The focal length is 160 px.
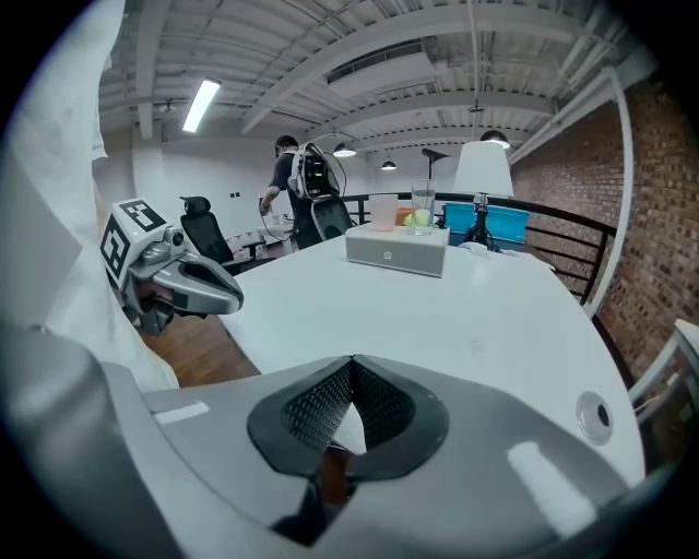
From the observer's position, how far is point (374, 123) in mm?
3377

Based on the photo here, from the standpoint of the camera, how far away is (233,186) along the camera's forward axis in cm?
274.5

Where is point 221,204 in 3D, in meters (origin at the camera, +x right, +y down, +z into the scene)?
(-2.624, -1.449, 2.667)

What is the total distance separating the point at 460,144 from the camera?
361.6 centimetres

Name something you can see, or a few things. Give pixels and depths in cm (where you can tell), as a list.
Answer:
- pink cup [382, 211]: 39.9 cm
- person [283, 171]
- glass [423, 206]

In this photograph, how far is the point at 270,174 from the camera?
10.682 ft

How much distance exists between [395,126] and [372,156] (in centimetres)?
162.8

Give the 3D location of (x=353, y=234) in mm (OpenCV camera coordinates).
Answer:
(5, -107, 409)

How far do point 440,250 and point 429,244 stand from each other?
0.025 m

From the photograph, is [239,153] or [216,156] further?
[239,153]

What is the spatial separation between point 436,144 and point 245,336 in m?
6.284

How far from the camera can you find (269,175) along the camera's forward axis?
3252mm

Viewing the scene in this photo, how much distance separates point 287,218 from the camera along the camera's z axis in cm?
149.2

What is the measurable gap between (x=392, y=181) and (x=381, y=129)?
176.0 centimetres

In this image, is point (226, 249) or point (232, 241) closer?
point (226, 249)

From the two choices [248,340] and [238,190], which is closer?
[248,340]

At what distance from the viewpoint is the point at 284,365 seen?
16.8 cm

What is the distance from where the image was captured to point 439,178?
425.1cm
